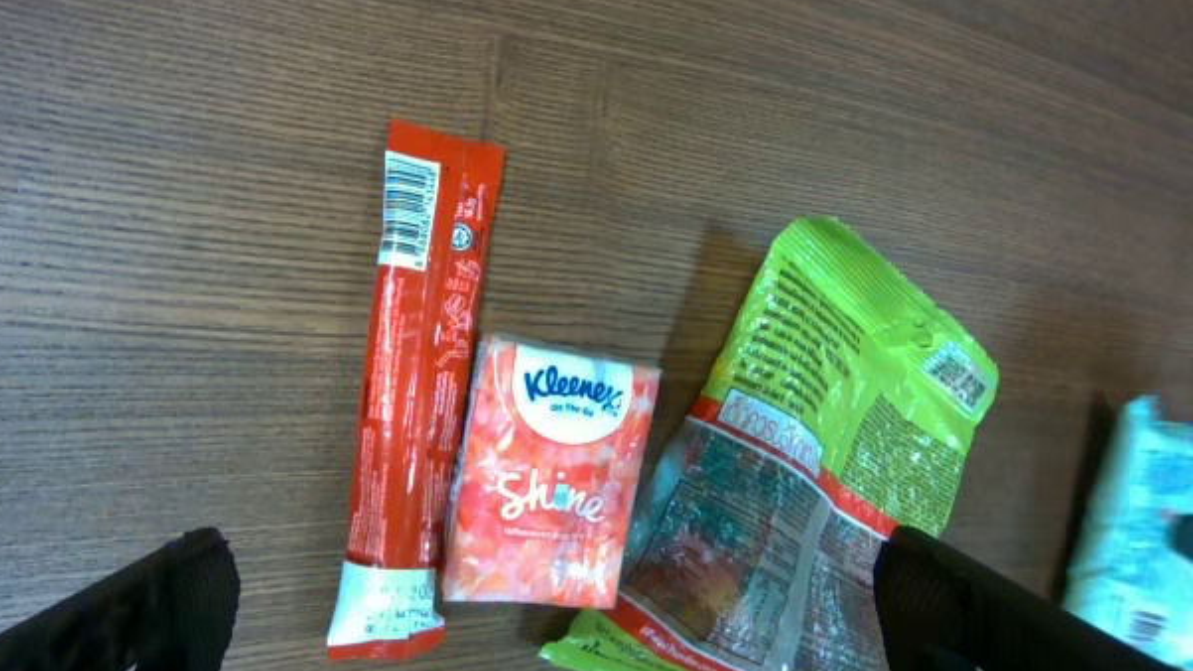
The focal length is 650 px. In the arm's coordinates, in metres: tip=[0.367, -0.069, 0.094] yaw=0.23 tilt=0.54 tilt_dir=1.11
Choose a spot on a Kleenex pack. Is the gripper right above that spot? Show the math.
Kleenex pack: pixel (556, 473)
Where the gripper would land: (437, 436)
Offset right in the image ≈ 0.031 m
Offset up in the image ≈ -0.009 m
Image right, in the arm's axes = (cos(yaw), sin(yaw)) = (cos(0.23), sin(0.23)) = (0.974, 0.228)
Image up, in the arm's axes = (-sin(yaw), cos(yaw)) = (-0.228, 0.974)
Move = offset right × image right + offset up × image up = 0.031 × (0.974, 0.228) + (-0.009) × (-0.228, 0.974) = (0.032, -0.002) m
Goal = tip + move = (0.367, -0.069) + (0.032, -0.002) = (0.399, -0.071) m
Length of the move = √(0.032² + (-0.002)²) = 0.032 m
Lined up (within 0.02 m)? 0.032 ≥ 0.02, so no
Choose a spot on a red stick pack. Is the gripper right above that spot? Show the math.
Red stick pack: pixel (419, 374)
Where the gripper would land: (437, 436)
Offset right in the image ≈ -0.005 m
Offset up in the image ≈ 0.018 m
Image right, in the arm's axes = (cos(yaw), sin(yaw)) = (cos(0.23), sin(0.23)) = (0.974, 0.228)
Image up, in the arm's axes = (-sin(yaw), cos(yaw)) = (-0.228, 0.974)
Move = offset right × image right + offset up × image up = -0.005 × (0.974, 0.228) + 0.018 × (-0.228, 0.974) = (-0.009, 0.016) m
Goal = tip + move = (0.367, -0.069) + (-0.009, 0.016) = (0.358, -0.053) m
Length of the move = √((-0.009)² + 0.016²) = 0.018 m
Lined up (within 0.02 m)? 0.018 < 0.02, so yes
